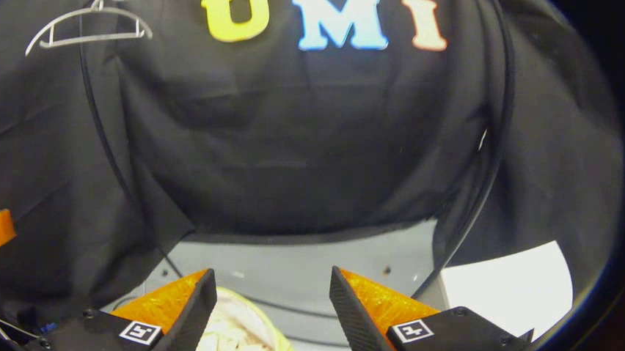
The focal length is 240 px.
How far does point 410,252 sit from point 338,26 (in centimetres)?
124.9

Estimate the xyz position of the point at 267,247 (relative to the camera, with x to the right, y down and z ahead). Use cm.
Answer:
(-22.9, 43.5, 117.4)

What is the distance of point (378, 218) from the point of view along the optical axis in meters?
1.231

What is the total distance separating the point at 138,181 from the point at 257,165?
68.5cm

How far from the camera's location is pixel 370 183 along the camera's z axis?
1.093m

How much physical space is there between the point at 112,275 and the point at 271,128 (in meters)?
1.135

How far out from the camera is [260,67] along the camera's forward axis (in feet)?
2.734

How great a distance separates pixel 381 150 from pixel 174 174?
3.335 ft

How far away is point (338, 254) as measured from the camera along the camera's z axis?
1.139m

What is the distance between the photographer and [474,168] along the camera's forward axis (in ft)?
3.127

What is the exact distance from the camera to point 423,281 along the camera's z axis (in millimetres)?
947

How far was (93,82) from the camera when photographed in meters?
0.711

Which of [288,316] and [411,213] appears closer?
[288,316]

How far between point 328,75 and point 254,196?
71.6 centimetres

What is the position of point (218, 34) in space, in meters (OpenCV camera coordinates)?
(-0.358, -0.672, 0.752)

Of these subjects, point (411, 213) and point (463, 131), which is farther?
point (411, 213)

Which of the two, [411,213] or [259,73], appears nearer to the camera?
[259,73]

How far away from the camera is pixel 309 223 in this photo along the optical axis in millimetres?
1202

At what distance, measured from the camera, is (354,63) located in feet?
2.681

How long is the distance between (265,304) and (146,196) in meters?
0.889

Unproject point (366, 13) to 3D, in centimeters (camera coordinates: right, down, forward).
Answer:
(25.2, -72.0, 70.2)
